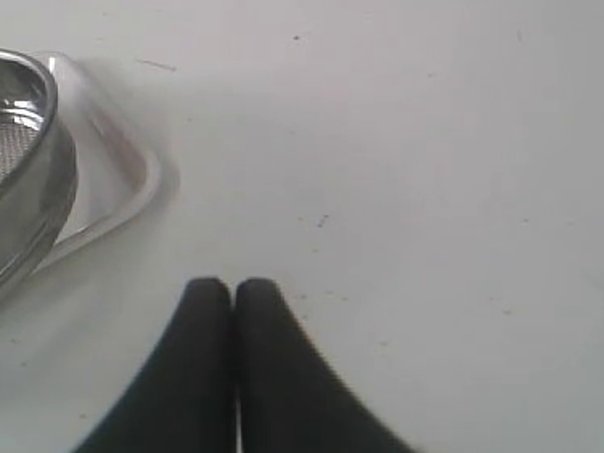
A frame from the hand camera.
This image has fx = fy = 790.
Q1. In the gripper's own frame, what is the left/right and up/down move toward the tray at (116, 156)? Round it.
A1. 0.05 m to the left / 0.09 m down.

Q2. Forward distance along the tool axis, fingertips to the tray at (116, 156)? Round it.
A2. About 0.29 m.

